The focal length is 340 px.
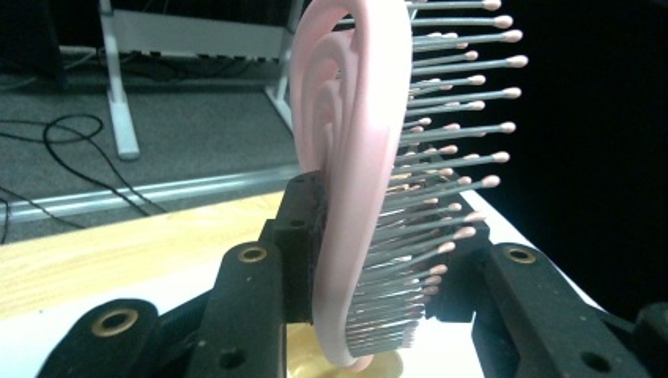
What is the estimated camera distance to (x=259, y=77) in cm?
201.0

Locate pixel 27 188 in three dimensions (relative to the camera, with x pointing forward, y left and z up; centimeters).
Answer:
(107.6, 97.3, 0.4)

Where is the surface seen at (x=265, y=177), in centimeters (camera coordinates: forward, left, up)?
(141.3, 28.3, 5.0)

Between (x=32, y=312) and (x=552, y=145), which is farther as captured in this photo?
(x=552, y=145)

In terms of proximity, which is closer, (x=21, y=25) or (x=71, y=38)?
(x=21, y=25)

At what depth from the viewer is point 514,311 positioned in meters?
0.060

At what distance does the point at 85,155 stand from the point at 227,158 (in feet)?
1.630

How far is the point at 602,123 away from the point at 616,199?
15.5 centimetres

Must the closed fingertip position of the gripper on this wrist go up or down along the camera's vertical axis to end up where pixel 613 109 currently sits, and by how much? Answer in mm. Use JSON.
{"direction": "up", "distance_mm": 163}

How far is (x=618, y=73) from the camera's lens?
0.644m

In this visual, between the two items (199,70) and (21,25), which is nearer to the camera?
(21,25)

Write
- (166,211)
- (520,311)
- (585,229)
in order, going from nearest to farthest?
(520,311) < (585,229) < (166,211)

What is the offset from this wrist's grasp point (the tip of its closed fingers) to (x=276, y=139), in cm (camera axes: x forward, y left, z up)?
(150.2, 28.2, 24.3)

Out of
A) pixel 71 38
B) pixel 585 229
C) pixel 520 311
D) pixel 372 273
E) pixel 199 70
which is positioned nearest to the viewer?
pixel 520 311

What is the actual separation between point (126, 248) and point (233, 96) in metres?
1.552

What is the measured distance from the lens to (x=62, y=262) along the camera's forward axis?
333 mm

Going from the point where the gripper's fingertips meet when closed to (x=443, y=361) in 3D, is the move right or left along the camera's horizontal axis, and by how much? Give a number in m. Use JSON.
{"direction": "right", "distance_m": 0.103}

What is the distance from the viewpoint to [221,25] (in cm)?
145.6

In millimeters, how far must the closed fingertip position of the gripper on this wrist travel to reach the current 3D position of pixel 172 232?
346

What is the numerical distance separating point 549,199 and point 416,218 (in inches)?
33.20

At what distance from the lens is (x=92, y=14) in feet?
4.634

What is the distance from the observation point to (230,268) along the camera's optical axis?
0.068 metres

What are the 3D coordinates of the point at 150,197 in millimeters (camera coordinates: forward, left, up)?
(1176, 634, -29)

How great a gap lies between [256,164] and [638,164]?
121.4 centimetres

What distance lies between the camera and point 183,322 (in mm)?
65

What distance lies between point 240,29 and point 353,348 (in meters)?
1.653

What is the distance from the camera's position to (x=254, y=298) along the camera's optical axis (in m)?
0.060
